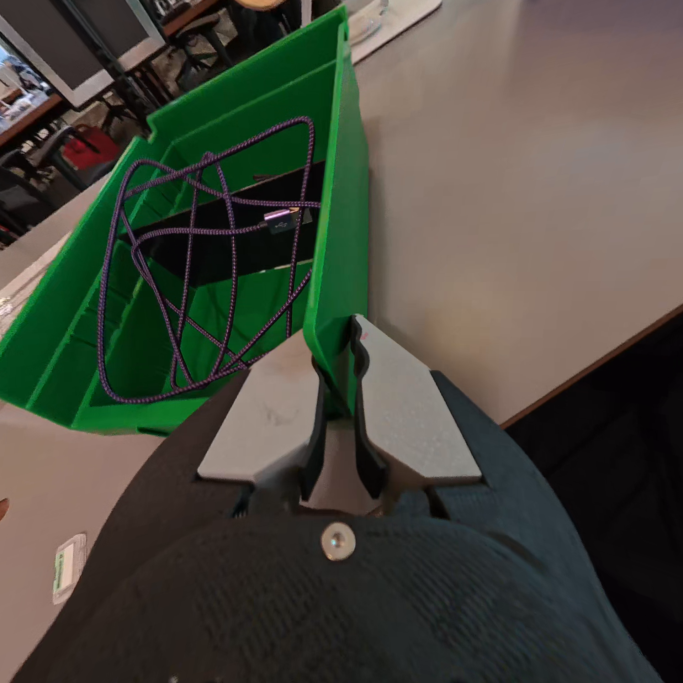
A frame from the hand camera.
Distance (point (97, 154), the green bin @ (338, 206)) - 161.2 in
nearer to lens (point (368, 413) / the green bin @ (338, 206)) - point (368, 413)
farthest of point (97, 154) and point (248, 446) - point (97, 154)
